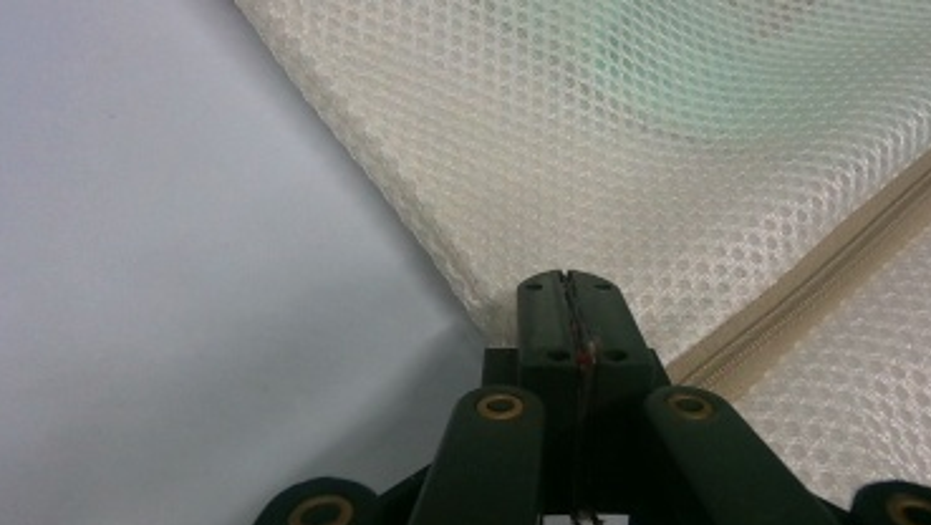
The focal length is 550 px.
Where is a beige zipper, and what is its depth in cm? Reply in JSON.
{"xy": [725, 362], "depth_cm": 10.3}
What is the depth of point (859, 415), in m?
0.103
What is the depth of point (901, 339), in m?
0.117
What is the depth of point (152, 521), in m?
0.091
